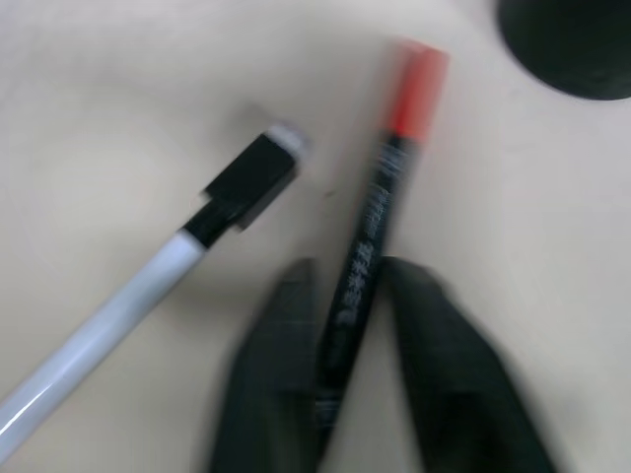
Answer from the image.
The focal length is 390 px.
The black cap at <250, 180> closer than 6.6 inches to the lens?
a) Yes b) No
a
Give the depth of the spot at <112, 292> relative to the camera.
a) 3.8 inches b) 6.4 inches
a
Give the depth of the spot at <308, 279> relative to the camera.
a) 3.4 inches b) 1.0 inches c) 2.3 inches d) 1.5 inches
a
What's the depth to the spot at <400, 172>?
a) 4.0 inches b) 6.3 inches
a
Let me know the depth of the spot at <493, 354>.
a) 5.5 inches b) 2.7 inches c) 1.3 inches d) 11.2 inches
b
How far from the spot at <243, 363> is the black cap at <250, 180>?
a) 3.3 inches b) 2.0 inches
b
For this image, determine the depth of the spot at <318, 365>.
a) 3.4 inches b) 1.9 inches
a
